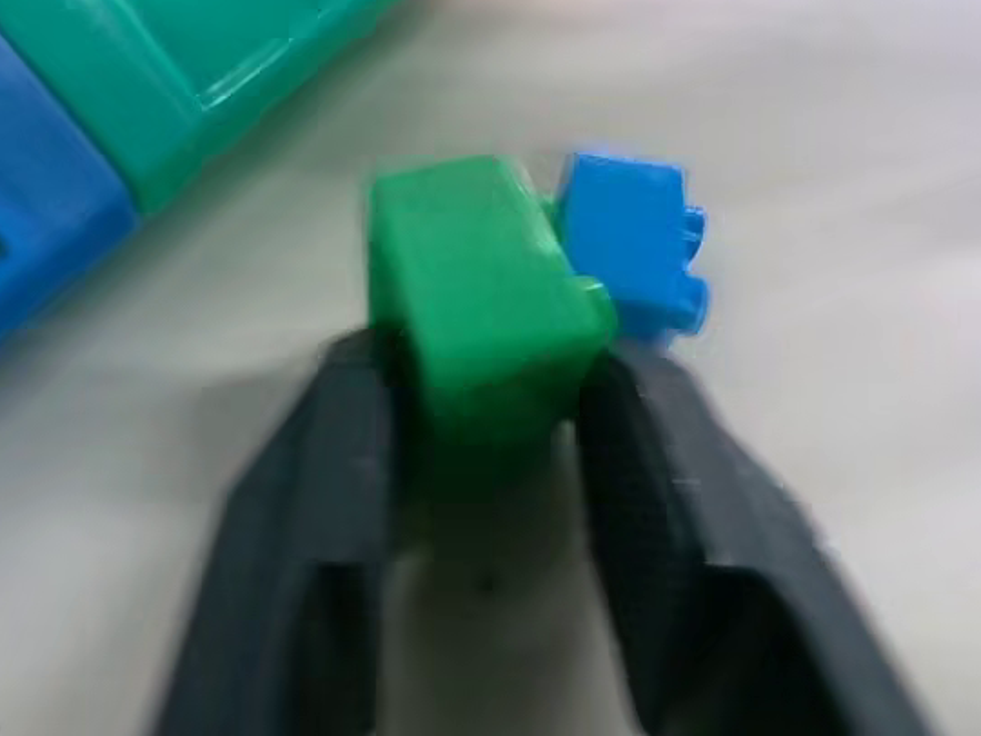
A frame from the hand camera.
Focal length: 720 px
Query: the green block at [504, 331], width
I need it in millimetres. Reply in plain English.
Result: Measured across, the green block at [504, 331] comes to 24 millimeters.
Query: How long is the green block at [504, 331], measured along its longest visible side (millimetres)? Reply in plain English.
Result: The longest measurement of the green block at [504, 331] is around 42 millimeters.
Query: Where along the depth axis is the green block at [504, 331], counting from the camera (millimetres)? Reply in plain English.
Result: The camera is separated from the green block at [504, 331] by 77 millimeters.
